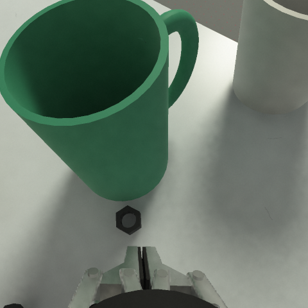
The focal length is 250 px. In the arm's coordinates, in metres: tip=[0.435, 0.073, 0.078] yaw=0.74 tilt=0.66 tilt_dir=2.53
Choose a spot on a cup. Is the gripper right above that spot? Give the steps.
Cup: at (280, 54)
Spot straight below the gripper: (145, 259)
Offset right in the image ≈ 0.078 m
Offset up in the image ≈ 0.101 m
Image right, in the arm's axes = (cos(yaw), sin(yaw)) = (cos(0.74), sin(0.74)) = (0.738, 0.674)
Image up, in the arm's axes = (-sin(yaw), cos(yaw)) = (-0.674, 0.738)
Move = offset right × image right + offset up × image up = 0.078 × (0.738, 0.674) + 0.101 × (-0.674, 0.738) = (-0.011, 0.127) m
Target = tip + move = (0.435, 0.073) + (-0.011, 0.127) = (0.424, 0.200) m
Length of the move = √((-0.011)² + 0.127²) = 0.127 m
Lined up (within 0.02 m)? 0.127 ≥ 0.02, so no
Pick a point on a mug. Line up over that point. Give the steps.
Mug: at (93, 77)
Spot straight below the gripper: (145, 259)
Offset right in the image ≈ -0.026 m
Offset up in the image ≈ 0.102 m
Image right, in the arm's axes = (cos(yaw), sin(yaw)) = (cos(0.74), sin(0.74)) = (0.738, 0.674)
Image up, in the arm's axes = (-sin(yaw), cos(yaw)) = (-0.674, 0.738)
Move = offset right × image right + offset up × image up = -0.026 × (0.738, 0.674) + 0.102 × (-0.674, 0.738) = (-0.088, 0.058) m
Target = tip + move = (0.435, 0.073) + (-0.088, 0.058) = (0.347, 0.131) m
Length of the move = √((-0.088)² + 0.058²) = 0.105 m
Lined up to begin with (within 0.02 m)? 0.105 ≥ 0.02, so no
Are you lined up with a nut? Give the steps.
Nut: at (121, 215)
Spot straight below the gripper: (145, 259)
Offset right in the image ≈ -0.015 m
Offset up in the image ≈ 0.026 m
Image right, in the arm's axes = (cos(yaw), sin(yaw)) = (cos(0.74), sin(0.74)) = (0.738, 0.674)
Image up, in the arm's axes = (-sin(yaw), cos(yaw)) = (-0.674, 0.738)
Move = offset right × image right + offset up × image up = -0.015 × (0.738, 0.674) + 0.026 × (-0.674, 0.738) = (-0.029, 0.009) m
Target = tip + move = (0.435, 0.073) + (-0.029, 0.009) = (0.406, 0.082) m
Length of the move = √((-0.029)² + 0.009²) = 0.030 m
Lined up (within 0.02 m)? 0.030 ≥ 0.02, so no
